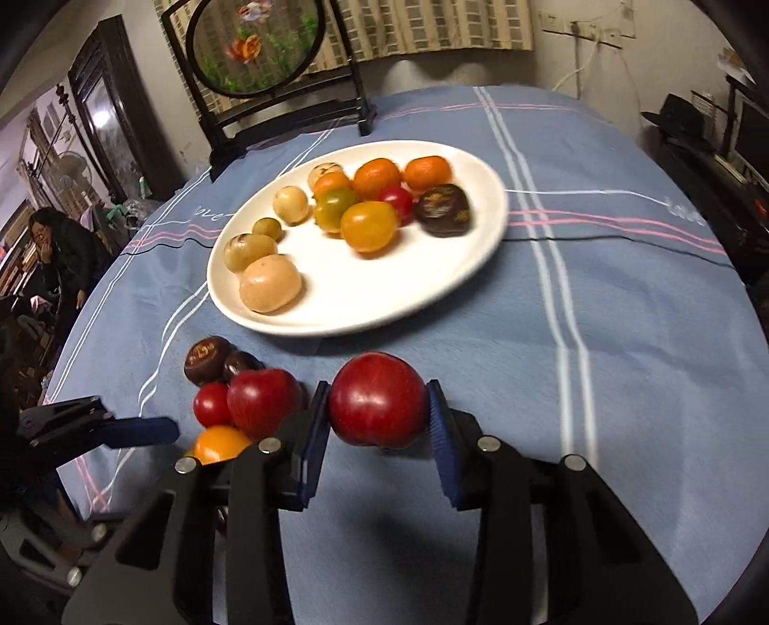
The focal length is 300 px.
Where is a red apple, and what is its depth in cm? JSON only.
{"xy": [378, 400], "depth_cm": 9.7}
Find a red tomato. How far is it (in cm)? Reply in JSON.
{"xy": [396, 196], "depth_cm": 22.1}
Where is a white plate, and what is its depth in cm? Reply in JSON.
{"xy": [351, 293], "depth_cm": 20.2}
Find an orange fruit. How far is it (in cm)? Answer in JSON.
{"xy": [378, 174], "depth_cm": 23.1}
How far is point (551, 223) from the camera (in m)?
0.20
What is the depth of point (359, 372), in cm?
10.5
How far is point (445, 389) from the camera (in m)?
0.15
